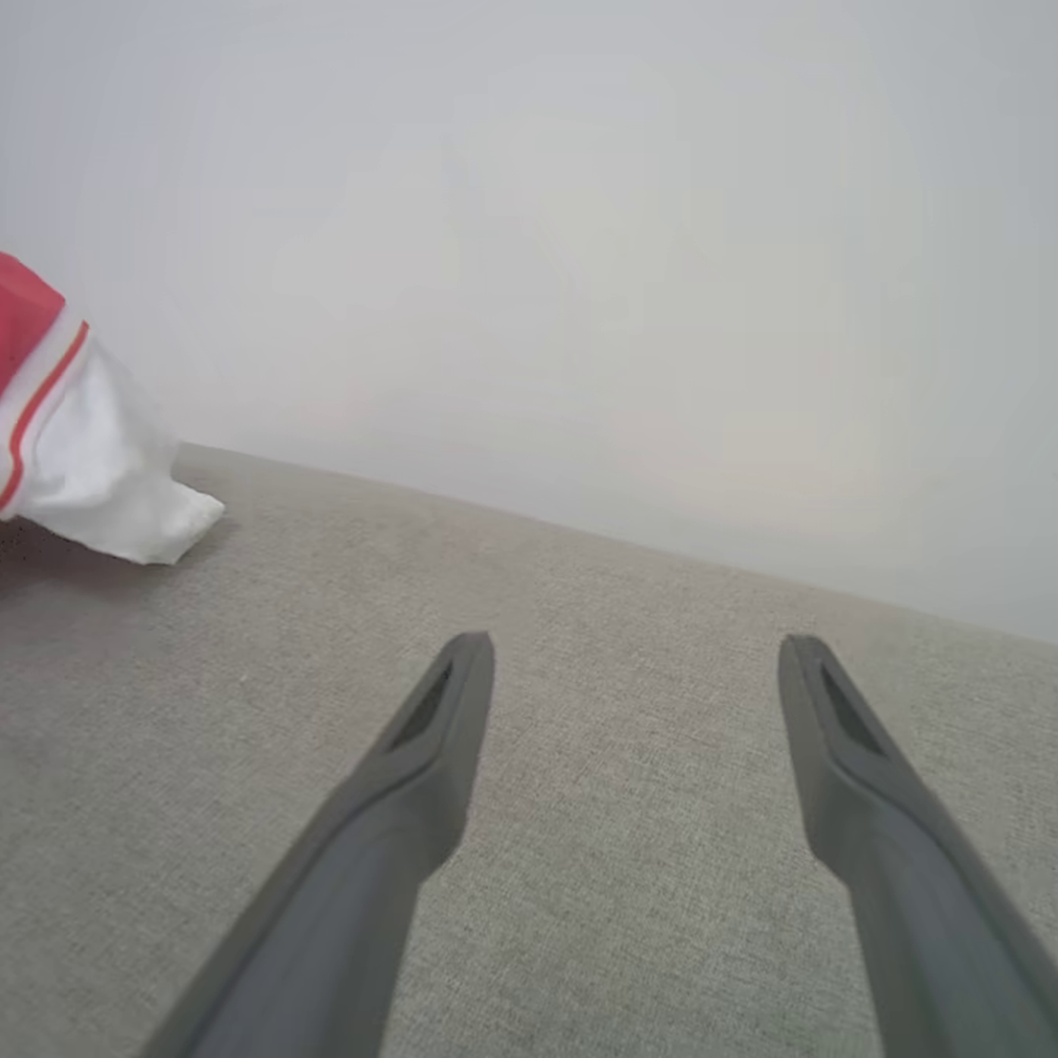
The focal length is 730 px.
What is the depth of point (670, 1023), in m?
0.175
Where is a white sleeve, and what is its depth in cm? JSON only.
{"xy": [103, 497], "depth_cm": 30.5}
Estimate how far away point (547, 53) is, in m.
0.422
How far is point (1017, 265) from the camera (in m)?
0.381
